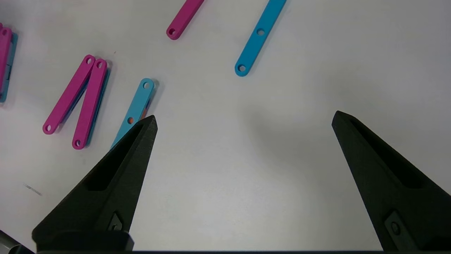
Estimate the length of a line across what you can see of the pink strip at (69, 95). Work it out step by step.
Actual span: about 12.9 cm
Edge pixels: (46, 134), (93, 56)
Span in pixels = sqrt((93 - 46)^2 + (134 - 56)^2) = 91 px
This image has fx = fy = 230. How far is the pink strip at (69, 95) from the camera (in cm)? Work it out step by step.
Distance from the camera = focal length * actual span / span in pixels = 230 * 12.9 / 91 = 32.6 cm
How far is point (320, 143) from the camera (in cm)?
25.5
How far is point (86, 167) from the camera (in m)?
0.32
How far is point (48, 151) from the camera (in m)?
0.33
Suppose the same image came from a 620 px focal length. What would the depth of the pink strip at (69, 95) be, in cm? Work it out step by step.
Distance from the camera = focal length * actual span / span in pixels = 620 * 12.9 / 91 = 87.9 cm
